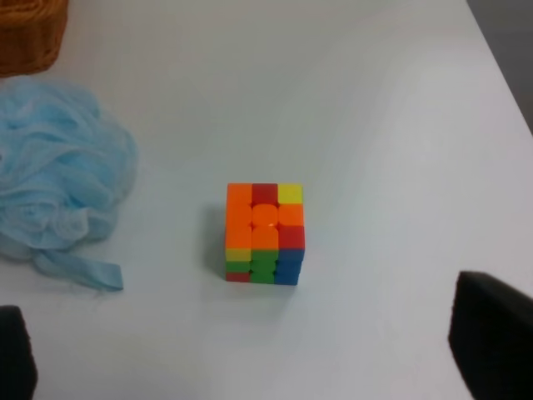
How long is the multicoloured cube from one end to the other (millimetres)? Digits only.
70
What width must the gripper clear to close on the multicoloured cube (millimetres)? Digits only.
49
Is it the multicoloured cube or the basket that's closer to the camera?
multicoloured cube
